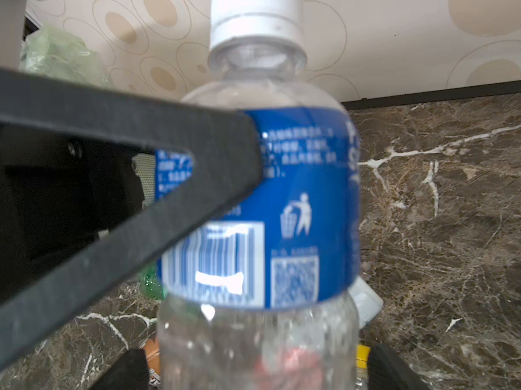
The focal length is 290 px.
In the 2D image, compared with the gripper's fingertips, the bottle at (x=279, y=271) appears higher.
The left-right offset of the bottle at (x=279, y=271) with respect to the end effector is 0.5 cm right.
